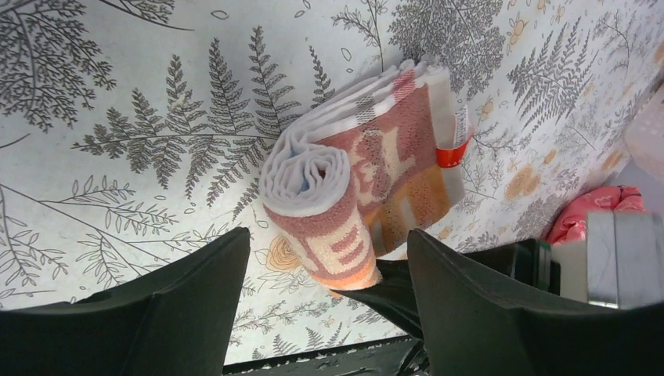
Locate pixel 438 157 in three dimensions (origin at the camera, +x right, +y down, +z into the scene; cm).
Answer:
(7.2, -2.3, 23.2)

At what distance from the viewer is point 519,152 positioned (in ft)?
1.150

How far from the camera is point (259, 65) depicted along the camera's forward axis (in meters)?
0.157

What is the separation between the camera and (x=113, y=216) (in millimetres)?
155

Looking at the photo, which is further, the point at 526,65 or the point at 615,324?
the point at 526,65

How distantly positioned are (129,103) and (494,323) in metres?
0.147

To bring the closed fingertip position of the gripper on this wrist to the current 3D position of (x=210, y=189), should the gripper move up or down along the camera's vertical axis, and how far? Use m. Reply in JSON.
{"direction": "up", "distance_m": 0.021}

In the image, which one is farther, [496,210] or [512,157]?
[496,210]

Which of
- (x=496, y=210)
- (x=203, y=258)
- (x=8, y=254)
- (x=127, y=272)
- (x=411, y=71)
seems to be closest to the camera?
(x=203, y=258)

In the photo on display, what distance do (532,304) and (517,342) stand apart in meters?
0.011

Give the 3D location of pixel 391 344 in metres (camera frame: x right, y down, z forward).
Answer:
(0.074, 0.193, 0.422)

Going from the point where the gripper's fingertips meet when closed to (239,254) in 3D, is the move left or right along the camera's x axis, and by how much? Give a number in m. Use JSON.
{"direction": "left", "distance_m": 0.035}

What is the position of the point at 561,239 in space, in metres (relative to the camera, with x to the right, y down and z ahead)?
(0.362, 0.077, 0.530)

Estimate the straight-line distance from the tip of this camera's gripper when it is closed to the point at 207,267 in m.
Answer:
0.060

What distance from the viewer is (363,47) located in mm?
182

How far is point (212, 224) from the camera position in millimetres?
187

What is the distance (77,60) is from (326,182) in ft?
0.348

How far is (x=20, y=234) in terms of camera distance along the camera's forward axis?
0.138m

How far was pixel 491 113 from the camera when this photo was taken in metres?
0.283

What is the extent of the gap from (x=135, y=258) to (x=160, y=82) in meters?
0.091

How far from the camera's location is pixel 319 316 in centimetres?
29.9

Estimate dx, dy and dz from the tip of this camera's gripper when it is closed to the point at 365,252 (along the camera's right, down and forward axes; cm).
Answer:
(2.0, 1.5, 3.8)

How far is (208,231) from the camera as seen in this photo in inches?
7.39

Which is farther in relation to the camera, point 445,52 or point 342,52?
point 445,52

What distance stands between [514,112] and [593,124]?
20.7 cm

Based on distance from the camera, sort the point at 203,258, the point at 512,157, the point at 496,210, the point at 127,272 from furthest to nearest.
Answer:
the point at 496,210 > the point at 512,157 > the point at 127,272 > the point at 203,258
